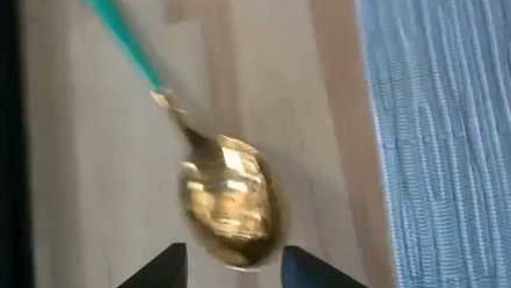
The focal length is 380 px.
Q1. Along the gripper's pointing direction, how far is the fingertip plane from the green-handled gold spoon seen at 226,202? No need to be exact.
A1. 0.02 m

